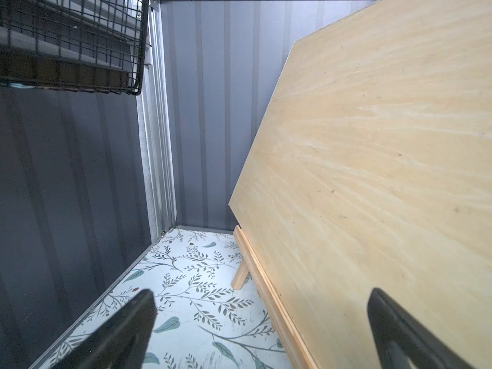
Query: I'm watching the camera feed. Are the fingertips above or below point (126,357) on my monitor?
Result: above
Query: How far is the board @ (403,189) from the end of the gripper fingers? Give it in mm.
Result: roughly 114 mm
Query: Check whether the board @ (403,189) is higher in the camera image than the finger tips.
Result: yes
